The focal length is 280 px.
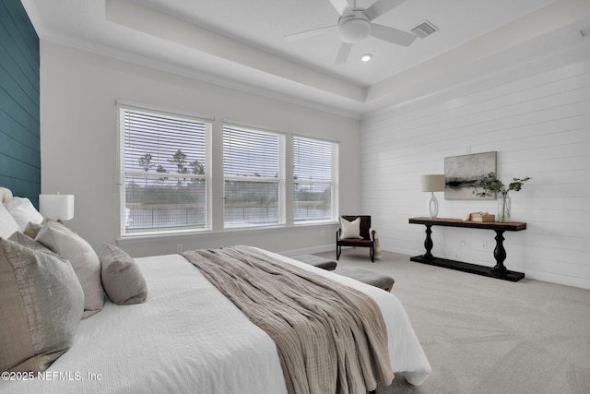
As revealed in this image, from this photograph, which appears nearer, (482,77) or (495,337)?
(495,337)

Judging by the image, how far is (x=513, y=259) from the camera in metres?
3.98

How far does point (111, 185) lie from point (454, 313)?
4145 mm

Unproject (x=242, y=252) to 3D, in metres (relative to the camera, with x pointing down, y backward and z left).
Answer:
(0.51, -2.54, 0.48)

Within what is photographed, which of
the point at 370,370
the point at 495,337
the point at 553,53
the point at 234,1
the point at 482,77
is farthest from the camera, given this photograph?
the point at 482,77

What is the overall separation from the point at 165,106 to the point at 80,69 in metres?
0.96

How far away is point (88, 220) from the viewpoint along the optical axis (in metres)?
3.33

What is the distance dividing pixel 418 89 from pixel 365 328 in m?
4.52

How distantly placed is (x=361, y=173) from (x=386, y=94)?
184cm

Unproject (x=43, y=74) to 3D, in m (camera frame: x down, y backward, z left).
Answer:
(-1.37, -3.08, 2.81)

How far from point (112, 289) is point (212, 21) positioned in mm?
3228

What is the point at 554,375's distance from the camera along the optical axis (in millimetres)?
1748

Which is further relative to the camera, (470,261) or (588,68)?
(470,261)

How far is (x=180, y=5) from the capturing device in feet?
9.98

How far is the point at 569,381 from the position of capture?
5.54 feet

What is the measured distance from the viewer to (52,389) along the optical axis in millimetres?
800

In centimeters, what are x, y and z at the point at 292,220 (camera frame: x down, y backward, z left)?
(43, -509, 4)

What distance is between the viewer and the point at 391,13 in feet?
10.4

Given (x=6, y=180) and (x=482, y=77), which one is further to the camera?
(x=482, y=77)

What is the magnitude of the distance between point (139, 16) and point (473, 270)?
5351 millimetres

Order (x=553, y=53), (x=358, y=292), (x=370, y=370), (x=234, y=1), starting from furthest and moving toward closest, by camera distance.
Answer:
(x=553, y=53), (x=234, y=1), (x=358, y=292), (x=370, y=370)

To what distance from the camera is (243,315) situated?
51.0 inches

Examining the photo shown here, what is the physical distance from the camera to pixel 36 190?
2.92 meters
